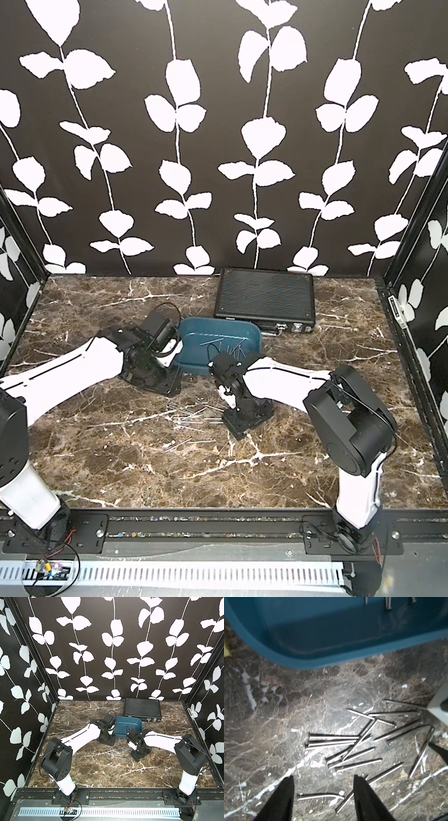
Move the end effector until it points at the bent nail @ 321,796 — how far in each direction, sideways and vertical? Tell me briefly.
Translate 0.5 cm left and 10.4 cm down.
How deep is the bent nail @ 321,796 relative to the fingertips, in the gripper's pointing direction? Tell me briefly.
5.4 cm from the fingertips.
